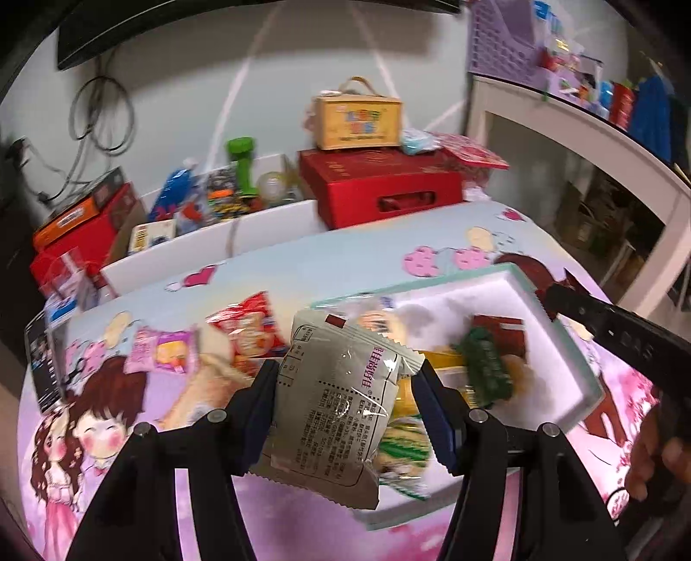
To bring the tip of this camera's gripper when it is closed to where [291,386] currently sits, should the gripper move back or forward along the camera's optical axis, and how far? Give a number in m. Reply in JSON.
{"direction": "back", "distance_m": 0.027}

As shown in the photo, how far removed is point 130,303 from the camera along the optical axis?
317mm

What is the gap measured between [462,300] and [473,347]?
0.11 metres

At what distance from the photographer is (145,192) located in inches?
20.67

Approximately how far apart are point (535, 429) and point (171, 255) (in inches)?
21.84

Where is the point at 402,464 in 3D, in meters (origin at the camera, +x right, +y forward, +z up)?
(0.046, 0.176, -0.133)

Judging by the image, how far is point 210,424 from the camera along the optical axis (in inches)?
2.77

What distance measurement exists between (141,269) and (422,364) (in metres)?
0.46

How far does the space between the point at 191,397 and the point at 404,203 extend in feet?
1.64

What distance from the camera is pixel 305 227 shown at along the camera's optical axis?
44.2 cm

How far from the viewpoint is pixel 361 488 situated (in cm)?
8.9

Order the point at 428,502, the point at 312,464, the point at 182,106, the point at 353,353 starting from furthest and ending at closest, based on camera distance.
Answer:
the point at 182,106 → the point at 428,502 → the point at 353,353 → the point at 312,464

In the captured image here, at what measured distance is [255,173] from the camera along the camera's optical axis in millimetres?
612

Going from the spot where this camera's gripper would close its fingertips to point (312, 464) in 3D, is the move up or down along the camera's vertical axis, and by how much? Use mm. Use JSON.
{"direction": "down", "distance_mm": 34}

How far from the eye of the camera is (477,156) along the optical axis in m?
0.56

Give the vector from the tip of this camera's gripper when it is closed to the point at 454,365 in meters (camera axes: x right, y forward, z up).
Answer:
(0.095, 0.079, -0.024)

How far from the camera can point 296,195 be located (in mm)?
513

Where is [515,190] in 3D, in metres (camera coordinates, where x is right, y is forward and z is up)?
(0.839, 1.032, 0.524)

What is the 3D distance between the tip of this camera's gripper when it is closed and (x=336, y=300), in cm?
15.3

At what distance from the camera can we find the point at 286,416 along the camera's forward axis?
0.324 ft

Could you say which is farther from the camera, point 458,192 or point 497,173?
point 497,173

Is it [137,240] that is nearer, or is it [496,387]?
[496,387]

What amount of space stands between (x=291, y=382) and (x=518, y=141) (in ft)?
4.22

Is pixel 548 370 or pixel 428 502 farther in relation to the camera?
pixel 548 370

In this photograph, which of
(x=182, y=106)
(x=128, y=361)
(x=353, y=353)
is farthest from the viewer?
(x=182, y=106)

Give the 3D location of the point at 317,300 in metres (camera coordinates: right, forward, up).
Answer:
(-0.033, 0.326, -0.004)

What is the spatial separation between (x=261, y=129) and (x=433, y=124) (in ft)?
1.73
